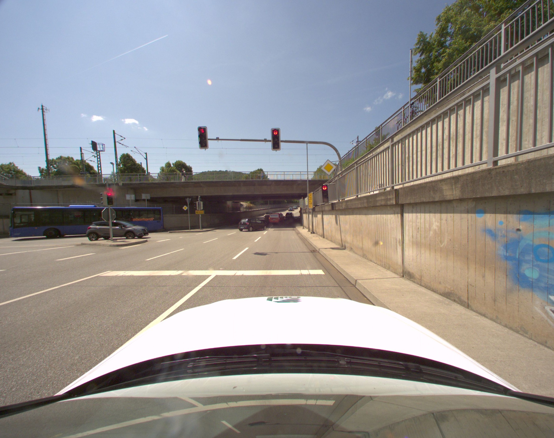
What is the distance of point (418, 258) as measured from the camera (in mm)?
4066

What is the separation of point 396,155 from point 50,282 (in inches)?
347

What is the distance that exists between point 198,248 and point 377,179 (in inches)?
351

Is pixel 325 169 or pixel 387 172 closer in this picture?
pixel 387 172

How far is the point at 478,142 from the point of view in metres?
2.87

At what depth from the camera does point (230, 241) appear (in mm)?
13395

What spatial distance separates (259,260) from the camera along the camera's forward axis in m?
7.37

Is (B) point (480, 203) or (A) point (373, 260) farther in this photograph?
(A) point (373, 260)

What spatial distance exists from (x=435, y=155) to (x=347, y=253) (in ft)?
15.8

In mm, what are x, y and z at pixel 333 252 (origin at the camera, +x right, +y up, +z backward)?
(2054, -1331, -8105)

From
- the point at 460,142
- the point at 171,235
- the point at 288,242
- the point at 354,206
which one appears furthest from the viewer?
the point at 171,235

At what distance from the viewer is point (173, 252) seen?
9.67 meters

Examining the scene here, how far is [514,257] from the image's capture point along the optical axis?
236cm

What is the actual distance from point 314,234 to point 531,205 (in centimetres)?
1442

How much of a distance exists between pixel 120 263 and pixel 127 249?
4536 millimetres

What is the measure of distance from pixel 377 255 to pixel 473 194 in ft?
11.3

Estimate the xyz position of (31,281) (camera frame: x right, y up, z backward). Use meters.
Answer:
(-6.15, -1.55, -5.11)

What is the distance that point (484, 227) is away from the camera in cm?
271

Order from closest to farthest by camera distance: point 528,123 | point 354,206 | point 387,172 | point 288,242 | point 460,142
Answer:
1. point 528,123
2. point 460,142
3. point 387,172
4. point 354,206
5. point 288,242

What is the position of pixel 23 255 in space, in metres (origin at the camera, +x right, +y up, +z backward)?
(-12.67, -1.80, -10.19)

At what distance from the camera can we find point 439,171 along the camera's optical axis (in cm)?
348

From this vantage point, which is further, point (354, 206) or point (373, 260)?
point (354, 206)

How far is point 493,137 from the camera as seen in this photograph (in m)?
2.64
